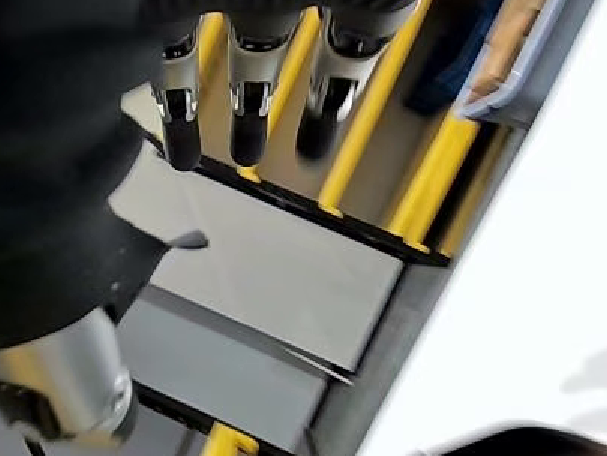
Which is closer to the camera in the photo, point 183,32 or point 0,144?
point 0,144

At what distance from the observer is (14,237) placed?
0.066 metres

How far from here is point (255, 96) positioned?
0.476 feet

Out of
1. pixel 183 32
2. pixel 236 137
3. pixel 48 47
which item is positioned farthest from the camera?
pixel 236 137

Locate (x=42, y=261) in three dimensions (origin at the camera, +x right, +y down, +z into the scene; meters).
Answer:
(-0.047, 0.006, 0.075)

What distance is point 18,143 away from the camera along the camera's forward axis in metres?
0.055

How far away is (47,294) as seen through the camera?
8.4 cm

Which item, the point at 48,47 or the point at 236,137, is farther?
the point at 236,137

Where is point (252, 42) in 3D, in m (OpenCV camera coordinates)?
(-0.013, -0.046, 0.112)

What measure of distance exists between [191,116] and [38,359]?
83mm

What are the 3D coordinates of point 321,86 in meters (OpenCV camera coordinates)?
(0.005, -0.041, 0.135)

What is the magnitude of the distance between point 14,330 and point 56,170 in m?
0.045

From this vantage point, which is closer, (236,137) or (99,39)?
(99,39)

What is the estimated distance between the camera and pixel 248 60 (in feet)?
0.396

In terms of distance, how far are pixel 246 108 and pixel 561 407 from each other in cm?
16.3

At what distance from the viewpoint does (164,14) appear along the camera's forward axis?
0.210 ft

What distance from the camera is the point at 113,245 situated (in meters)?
0.090

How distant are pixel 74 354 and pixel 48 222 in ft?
0.168

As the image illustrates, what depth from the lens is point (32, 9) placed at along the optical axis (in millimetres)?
45

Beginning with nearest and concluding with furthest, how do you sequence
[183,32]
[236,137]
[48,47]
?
[48,47] < [183,32] < [236,137]

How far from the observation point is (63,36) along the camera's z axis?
0.050 m

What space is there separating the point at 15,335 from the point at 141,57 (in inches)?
2.63
